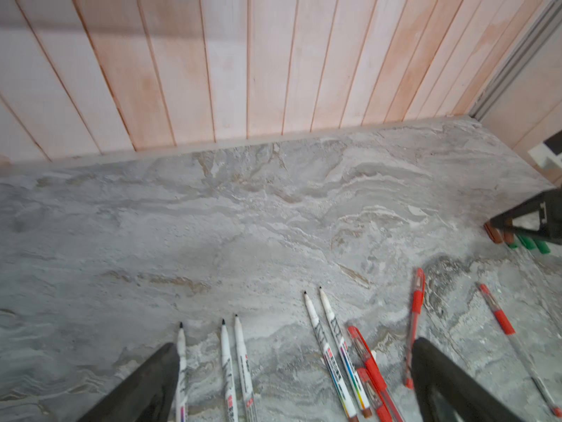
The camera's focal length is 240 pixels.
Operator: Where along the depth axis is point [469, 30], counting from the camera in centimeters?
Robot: It's about 47.8 centimetres away.
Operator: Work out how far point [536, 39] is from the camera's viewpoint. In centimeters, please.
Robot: It's 52.2 centimetres away.
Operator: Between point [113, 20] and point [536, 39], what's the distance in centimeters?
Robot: Estimated: 84.3 centimetres.
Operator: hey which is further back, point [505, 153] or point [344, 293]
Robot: Point [505, 153] is the farther one.
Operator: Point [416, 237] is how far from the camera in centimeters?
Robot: It's about 37.1 centimetres away.
